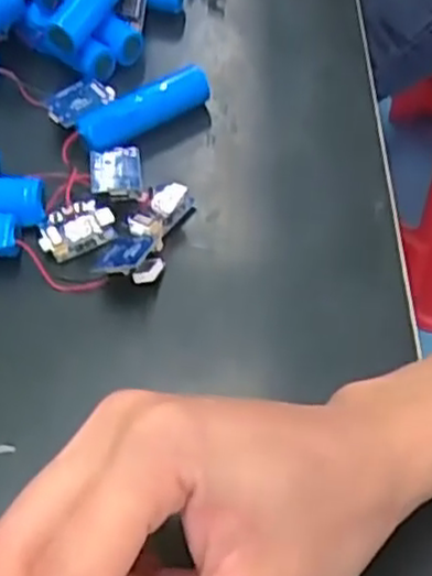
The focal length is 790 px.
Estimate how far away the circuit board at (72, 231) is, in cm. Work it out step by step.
Edge pixels: (39, 246), (113, 214)
Actual size ≈ 3.5 cm
Size in pixels = √((113 - 39)² + (246 - 214)²) = 81 px
Distance from the camera = focal length · actual size / size in pixels = 790 · 3.5 / 81 = 34.1 cm
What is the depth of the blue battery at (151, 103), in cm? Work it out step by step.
Edge pixels: (80, 137), (208, 79)
Actual size ≈ 6.6 cm
Size in pixels = √((208 - 80)² + (137 - 79)²) = 141 px
Distance from the camera = focal length · actual size / size in pixels = 790 · 6.6 / 141 = 37.0 cm
